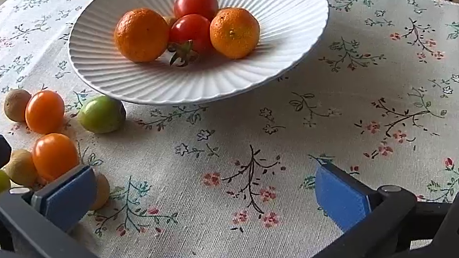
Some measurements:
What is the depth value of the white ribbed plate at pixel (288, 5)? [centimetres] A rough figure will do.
approximately 29 centimetres
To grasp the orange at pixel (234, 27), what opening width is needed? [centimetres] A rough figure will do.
approximately 4 centimetres
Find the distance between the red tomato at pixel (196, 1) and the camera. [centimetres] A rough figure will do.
approximately 30 centimetres
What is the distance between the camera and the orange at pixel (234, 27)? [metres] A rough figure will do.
approximately 0.25 metres
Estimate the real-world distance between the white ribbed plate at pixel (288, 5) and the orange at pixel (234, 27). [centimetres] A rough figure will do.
approximately 6 centimetres
